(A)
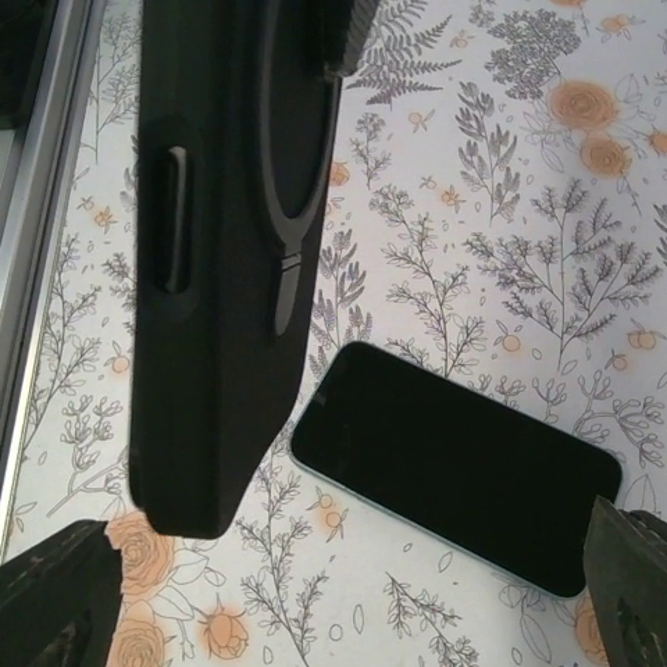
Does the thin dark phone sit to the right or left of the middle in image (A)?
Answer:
right
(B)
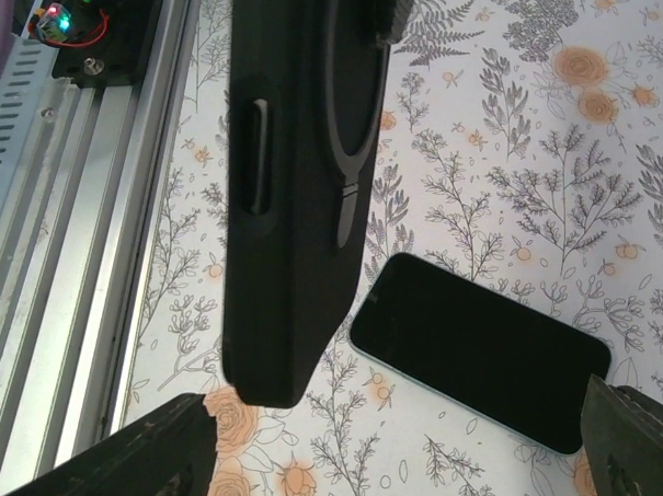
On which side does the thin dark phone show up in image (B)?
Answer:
right
